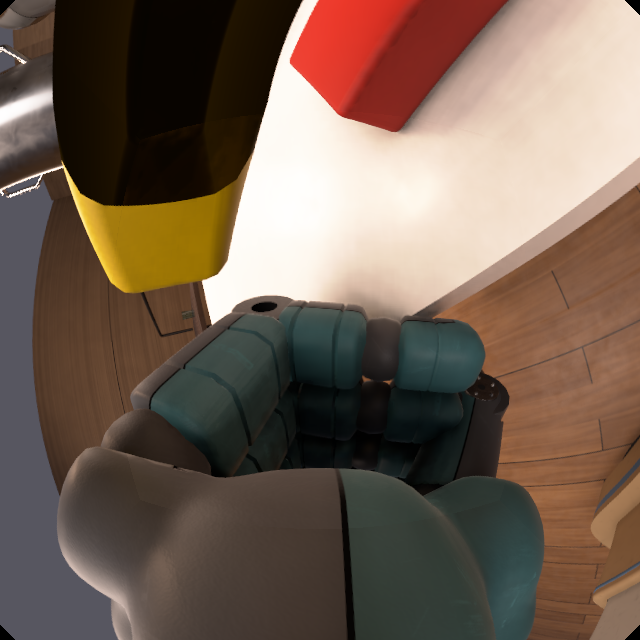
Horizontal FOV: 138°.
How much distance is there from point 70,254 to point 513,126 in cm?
402.9

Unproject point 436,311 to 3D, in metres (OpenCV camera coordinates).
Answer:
(0.050, -0.004, 0.108)

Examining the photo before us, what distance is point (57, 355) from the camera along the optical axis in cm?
188.7

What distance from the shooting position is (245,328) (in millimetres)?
77

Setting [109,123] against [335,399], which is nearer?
[109,123]

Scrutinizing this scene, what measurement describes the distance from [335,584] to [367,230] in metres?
0.10

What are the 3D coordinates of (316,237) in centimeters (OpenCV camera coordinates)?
(-0.2, -4.2, 13.2)

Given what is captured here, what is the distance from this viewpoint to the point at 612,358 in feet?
1.44

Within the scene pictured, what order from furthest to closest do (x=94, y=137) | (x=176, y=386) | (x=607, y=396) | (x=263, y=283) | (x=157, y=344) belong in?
(x=157, y=344) → (x=607, y=396) → (x=263, y=283) → (x=176, y=386) → (x=94, y=137)

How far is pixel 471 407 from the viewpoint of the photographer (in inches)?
3.69

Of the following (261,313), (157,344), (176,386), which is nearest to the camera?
(176,386)

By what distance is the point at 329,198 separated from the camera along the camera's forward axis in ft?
0.38

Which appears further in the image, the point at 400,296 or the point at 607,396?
the point at 607,396

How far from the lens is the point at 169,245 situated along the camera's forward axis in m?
0.02

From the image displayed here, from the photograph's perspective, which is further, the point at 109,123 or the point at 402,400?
the point at 402,400

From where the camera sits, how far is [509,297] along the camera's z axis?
750 mm

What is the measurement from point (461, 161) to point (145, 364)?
299.1 cm

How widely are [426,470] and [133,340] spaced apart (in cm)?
307.2

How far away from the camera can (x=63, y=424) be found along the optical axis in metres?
1.68

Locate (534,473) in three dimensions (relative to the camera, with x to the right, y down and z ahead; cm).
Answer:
(84.7, 60.6, 68.2)

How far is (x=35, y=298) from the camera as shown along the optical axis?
6.231 ft

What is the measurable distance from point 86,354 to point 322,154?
321.4 cm

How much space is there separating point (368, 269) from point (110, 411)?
3.02 metres
